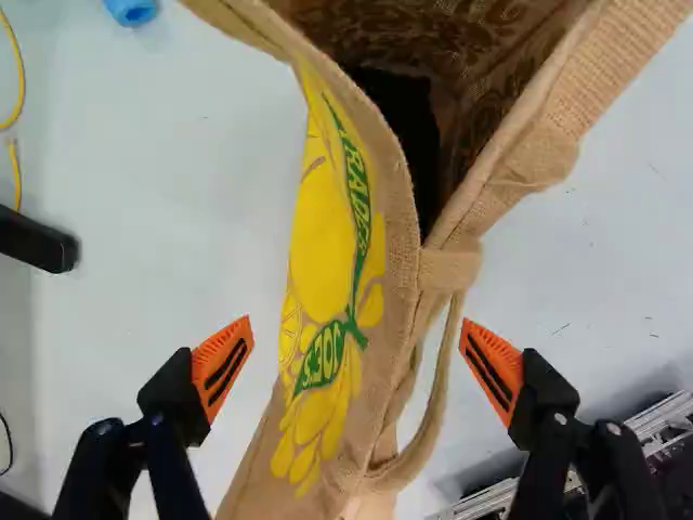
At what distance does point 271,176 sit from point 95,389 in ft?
1.940

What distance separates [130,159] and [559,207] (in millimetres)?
667

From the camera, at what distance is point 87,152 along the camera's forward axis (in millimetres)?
401

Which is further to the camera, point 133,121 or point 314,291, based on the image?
point 133,121

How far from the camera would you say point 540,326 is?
427 mm

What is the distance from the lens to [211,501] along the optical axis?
23.35 inches

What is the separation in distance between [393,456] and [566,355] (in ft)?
1.413

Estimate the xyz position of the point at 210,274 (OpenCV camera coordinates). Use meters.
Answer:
(-0.251, 0.007, 0.442)

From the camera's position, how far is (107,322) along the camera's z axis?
18.97 inches

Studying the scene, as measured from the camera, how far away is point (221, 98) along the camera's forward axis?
369 millimetres

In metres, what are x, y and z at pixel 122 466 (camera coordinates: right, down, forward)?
(-0.094, 0.079, 0.100)

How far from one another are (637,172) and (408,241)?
1.579 feet

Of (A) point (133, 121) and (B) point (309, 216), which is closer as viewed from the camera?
(B) point (309, 216)

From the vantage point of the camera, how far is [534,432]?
0.106m

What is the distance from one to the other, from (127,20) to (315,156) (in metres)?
0.324

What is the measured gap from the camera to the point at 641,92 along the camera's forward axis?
33.5cm

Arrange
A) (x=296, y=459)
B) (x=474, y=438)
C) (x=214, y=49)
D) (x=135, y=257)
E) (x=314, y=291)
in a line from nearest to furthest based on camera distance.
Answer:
(x=296, y=459), (x=314, y=291), (x=214, y=49), (x=135, y=257), (x=474, y=438)

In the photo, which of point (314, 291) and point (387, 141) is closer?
point (387, 141)

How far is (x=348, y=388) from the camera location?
187 millimetres

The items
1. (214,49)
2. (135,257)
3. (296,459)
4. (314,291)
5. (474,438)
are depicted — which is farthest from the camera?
(474,438)

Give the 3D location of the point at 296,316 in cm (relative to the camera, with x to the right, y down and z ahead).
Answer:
(-7.9, 6.1, 33.8)

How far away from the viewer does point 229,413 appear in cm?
51.9

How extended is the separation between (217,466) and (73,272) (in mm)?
489
